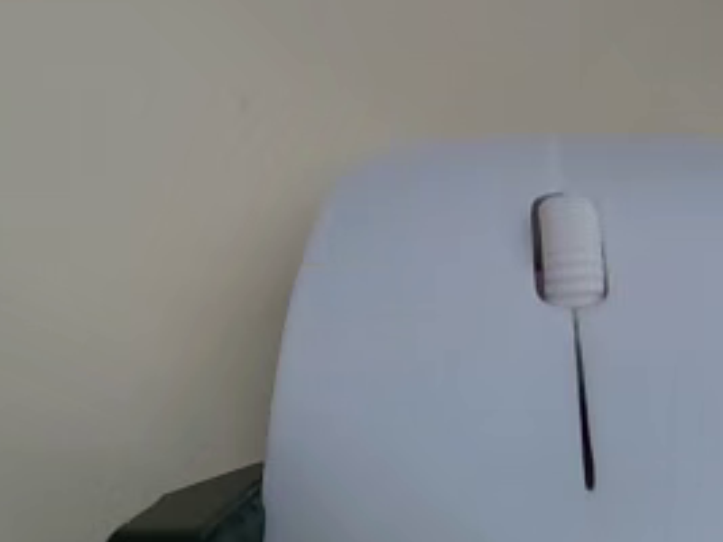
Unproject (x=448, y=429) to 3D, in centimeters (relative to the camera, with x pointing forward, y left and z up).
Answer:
(8.9, -0.7, -1.3)

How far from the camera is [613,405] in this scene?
3.50 inches

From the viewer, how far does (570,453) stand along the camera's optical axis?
8.6 cm

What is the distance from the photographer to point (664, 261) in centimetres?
10.2

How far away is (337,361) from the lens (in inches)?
3.85

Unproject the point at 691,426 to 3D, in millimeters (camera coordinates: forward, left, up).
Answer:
(87, -28, -13)

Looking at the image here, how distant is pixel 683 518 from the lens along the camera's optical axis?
8.1 centimetres

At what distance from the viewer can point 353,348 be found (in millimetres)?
99

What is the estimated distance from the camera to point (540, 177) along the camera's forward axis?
0.113 metres

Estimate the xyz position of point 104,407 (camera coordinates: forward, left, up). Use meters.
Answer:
(0.121, 0.028, -0.015)

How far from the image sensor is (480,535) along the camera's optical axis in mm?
82

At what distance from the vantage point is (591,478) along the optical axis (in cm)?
8.4
